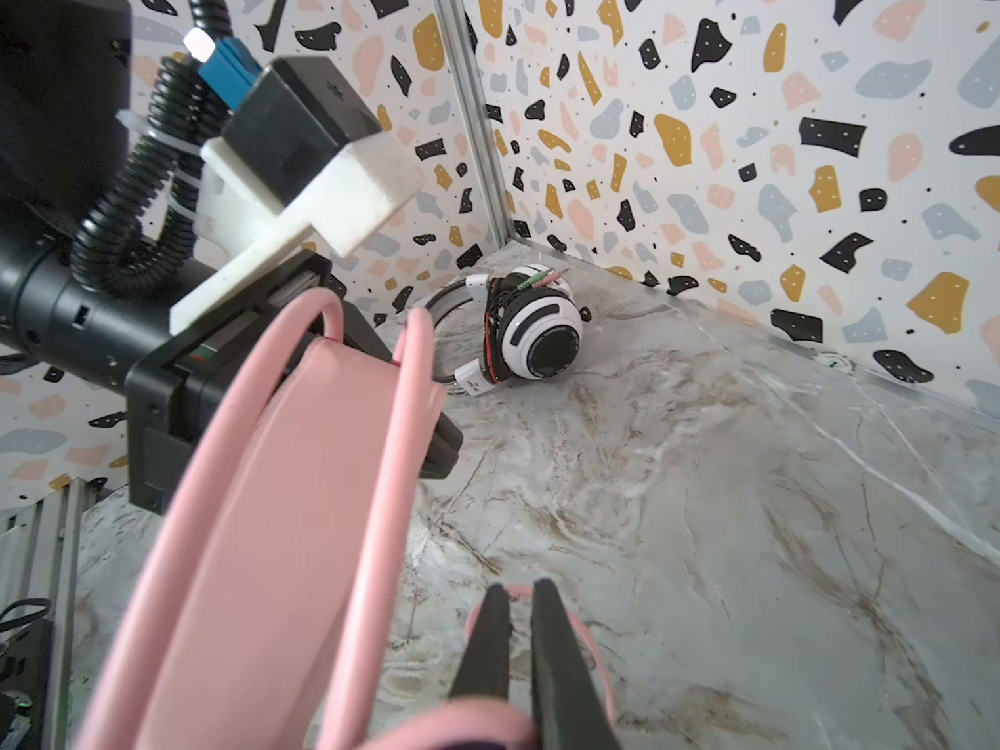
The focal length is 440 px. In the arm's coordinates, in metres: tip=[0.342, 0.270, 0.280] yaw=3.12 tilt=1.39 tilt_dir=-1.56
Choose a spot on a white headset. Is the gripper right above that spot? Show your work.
White headset: pixel (543, 337)
Going straight down, the gripper lands: below the image
Error right in the image ≈ -0.007 m
Error up in the image ≈ 0.335 m
Image right, in the arm's axes = (cos(yaw), sin(yaw)) = (cos(3.12), sin(3.12)) = (-1.000, 0.022)
Image up, in the arm's axes = (-sin(yaw), cos(yaw)) = (-0.022, -1.000)
Move = error right × image right + error up × image up = -0.007 × (-1.000, 0.022) + 0.335 × (-0.022, -1.000) = (0.000, -0.335) m
Goal = tip + move = (0.342, 0.270) + (0.000, -0.335) = (0.342, -0.065) m
Distance to move = √(0.000² + (-0.335)²) = 0.335 m
Lined up (within 0.02 m)? 0.335 ≥ 0.02, so no
